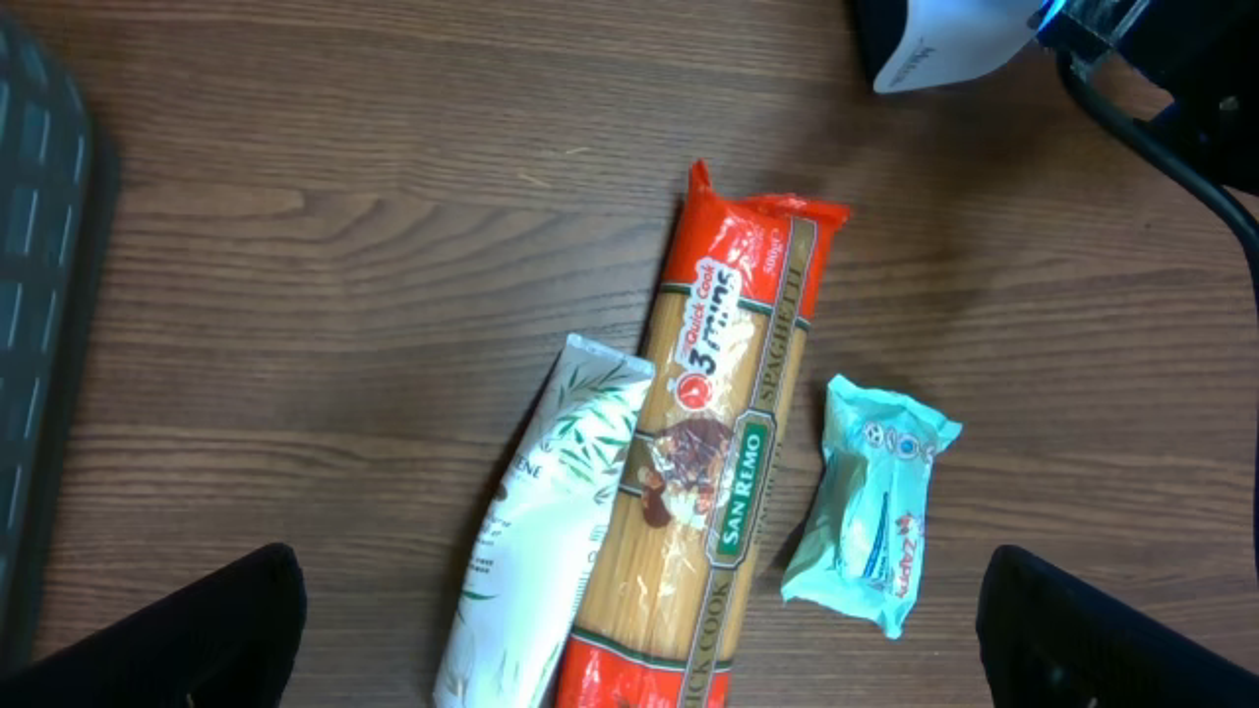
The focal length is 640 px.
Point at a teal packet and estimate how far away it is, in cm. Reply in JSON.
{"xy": [854, 571], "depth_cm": 30.9}
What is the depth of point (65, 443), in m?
0.303
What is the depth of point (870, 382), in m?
0.369
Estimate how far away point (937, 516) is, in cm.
37.1
